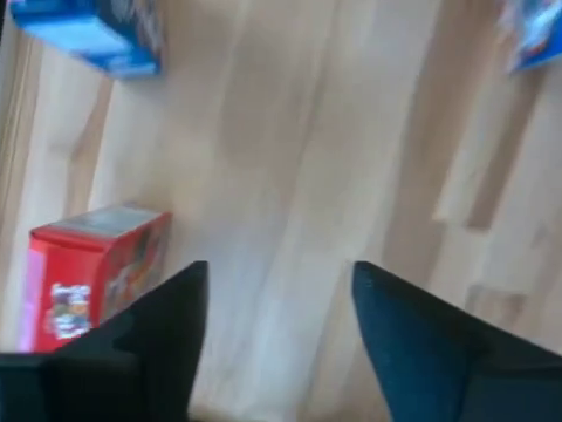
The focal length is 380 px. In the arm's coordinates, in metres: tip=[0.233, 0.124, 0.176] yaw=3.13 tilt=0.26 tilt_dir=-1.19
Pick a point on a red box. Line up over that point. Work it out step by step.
Red box: at (97, 281)
Going straight down, the gripper lands at: (291, 213)
Error right in the image ~ -0.094 m
Error up in the image ~ -0.021 m
Image right, in the arm's axes = (cos(yaw), sin(yaw)) = (cos(3.13), sin(3.13)) = (-1.000, 0.012)
Image up, in the arm's axes = (-sin(yaw), cos(yaw)) = (-0.012, -1.000)
Move = error right * image right + error up * image up = -0.094 * (-1.000, 0.012) + (-0.021) * (-0.012, -1.000) = (0.094, 0.020) m
Target = tip + move = (0.233, 0.124) + (0.094, 0.020) = (0.327, 0.144) m
Distance to move = sqrt(0.094**2 + 0.020**2) = 0.096 m
Already lined up (within 0.02 m)? 0.096 >= 0.02, so no
